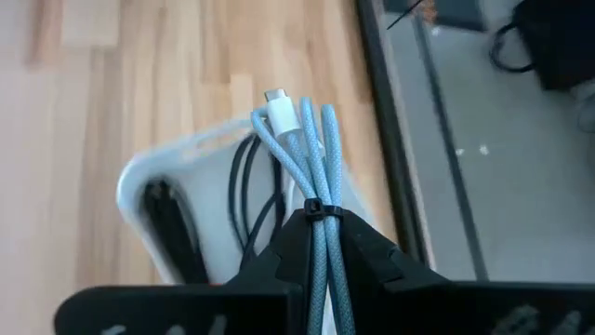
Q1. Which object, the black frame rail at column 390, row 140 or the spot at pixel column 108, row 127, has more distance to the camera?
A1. the black frame rail at column 390, row 140

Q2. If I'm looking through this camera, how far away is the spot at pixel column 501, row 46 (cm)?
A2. about 176.6 cm

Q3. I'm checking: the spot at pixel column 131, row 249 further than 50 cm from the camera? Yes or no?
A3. no

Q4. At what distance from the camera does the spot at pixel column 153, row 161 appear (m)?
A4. about 0.246 m

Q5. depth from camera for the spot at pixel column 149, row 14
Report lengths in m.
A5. about 0.283 m

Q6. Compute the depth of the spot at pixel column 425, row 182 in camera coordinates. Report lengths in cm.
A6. about 135.2 cm

